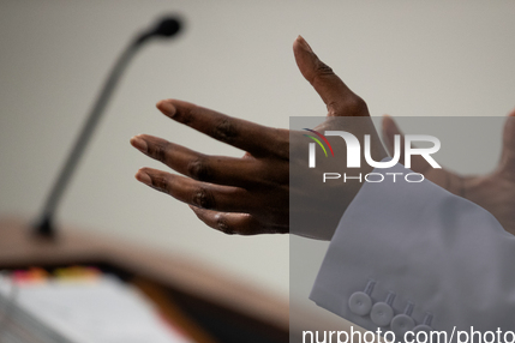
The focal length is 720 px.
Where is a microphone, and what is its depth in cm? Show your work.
Pixel: (94, 118)
Opposite edges: (34, 230), (166, 17)
Span in pixels = √((166 − 34)² + (230 − 17)²) = 251 px
Physical span ≈ 27.9 cm
Depth = focal length × physical span ÷ span in pixels = 720 × 27.9 ÷ 251 = 80.0 cm
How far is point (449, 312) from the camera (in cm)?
36.1
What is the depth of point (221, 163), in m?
0.361
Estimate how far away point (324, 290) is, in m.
0.388
